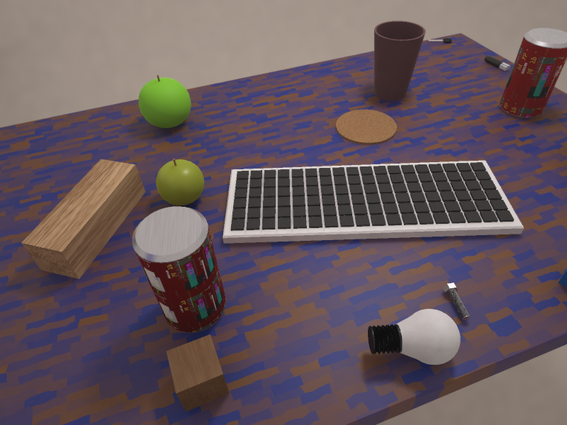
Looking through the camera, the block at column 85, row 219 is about four hundred eighty-two millimetres away.
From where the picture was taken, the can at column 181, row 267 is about three hundred fifty-one millimetres away.
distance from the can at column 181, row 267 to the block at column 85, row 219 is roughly one hundred ninety-seven millimetres
